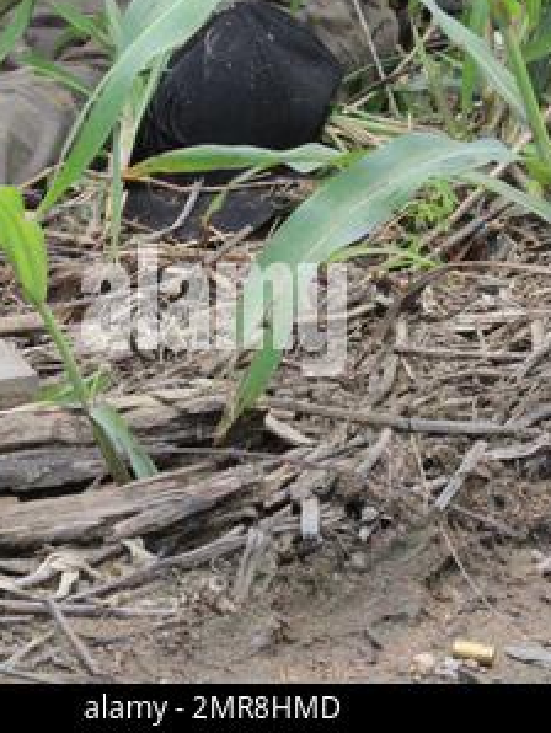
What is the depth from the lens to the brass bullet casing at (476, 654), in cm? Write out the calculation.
Edges: (451, 646), (496, 657)
Physical size parallel to the image plane ≈ 4.3 cm
Size in the image = √((496 - 451)² + (657 - 646)²) = 46 px
Focal length ≈ 1880 px
Depth = focal length · physical size / size in the image = 1880 · 4.3 / 46 = 175.7 cm
